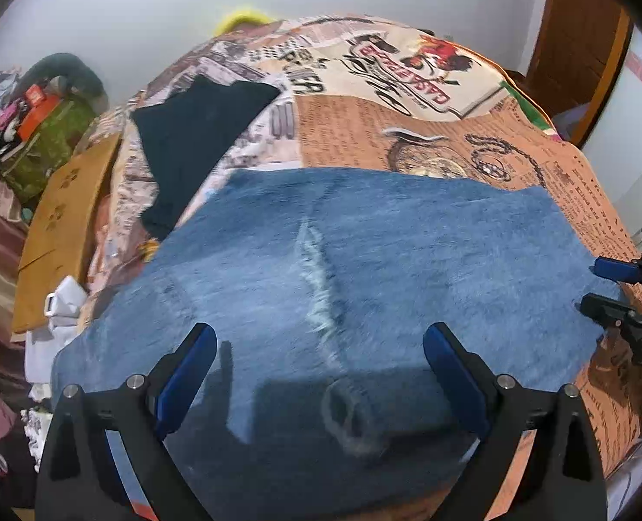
Report the point-to-point distance between the printed bedspread located at (406,117) and the blue denim pants located at (362,277). Give it in mm. Answer in a sentence. It's about 292 millimetres.
Give me the depth of the dark folded garment located at (198,138). Give it in mm. Tell me briefly. About 347 millimetres from the camera.
Is the surface at (191,426) in front of the printed bedspread located at (406,117), as seen from the camera? Reply YES or NO. YES
Of the blue denim pants located at (362,277) and the surface at (357,66), which is a longer way from the camera? Answer in a sentence. The surface at (357,66) is deeper.
Along the viewing direction, how far away is the surface at (483,218)? Give it in mm. Tell me briefly. Somewhere near 186 millimetres.
Quick one: depth of the surface at (348,141)? Give it in mm. Tell me briefly. Somewhere near 277 millimetres.
